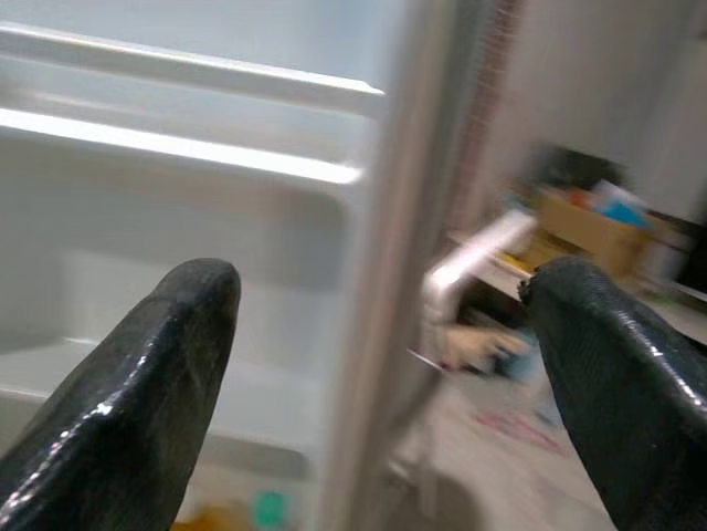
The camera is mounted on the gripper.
Q: Is the point at (128, 137) farther from the camera than the point at (288, 456)?
A: no
Q: What's the distance from my viewpoint to the point at (352, 245)?
A: 26.7 cm from the camera.
Q: depth of the point at (657, 485)
A: The camera is 6.3 cm from the point at (657, 485).
Q: Of the point at (87, 292) and the point at (191, 385), which one is farther from the camera?
A: The point at (87, 292) lies farther out.
Q: Report the depth value at the point at (676, 358).
A: The depth is 6.3 cm.
